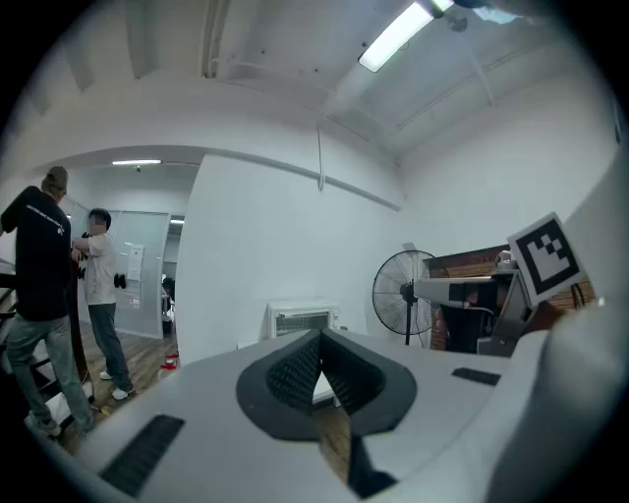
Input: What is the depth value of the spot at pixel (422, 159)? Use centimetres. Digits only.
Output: 161.3
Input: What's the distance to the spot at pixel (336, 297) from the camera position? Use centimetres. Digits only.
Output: 121.2
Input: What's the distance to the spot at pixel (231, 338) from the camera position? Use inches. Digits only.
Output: 31.7
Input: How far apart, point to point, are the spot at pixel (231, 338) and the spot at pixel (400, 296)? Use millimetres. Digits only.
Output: 1463
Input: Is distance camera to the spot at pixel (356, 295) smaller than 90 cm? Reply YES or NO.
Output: NO.
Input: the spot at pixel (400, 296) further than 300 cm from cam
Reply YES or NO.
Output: NO.
